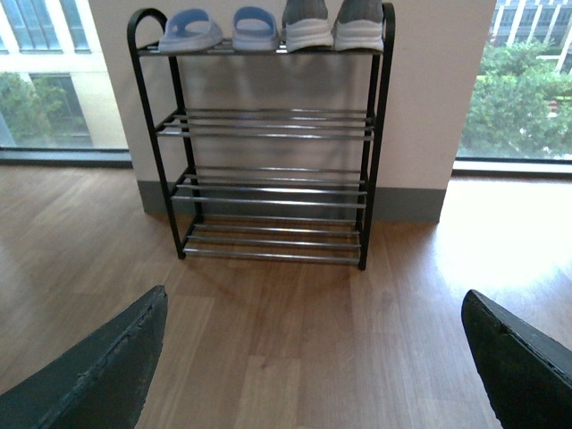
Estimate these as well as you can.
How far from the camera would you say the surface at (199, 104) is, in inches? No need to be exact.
37 inches.
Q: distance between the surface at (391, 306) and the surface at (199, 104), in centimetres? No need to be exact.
71 centimetres.
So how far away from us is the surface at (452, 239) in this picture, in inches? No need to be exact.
41 inches.
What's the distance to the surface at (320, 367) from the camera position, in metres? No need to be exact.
0.70 metres.
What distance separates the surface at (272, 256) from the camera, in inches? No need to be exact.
38 inches.
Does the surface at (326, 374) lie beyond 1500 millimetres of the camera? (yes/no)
No.
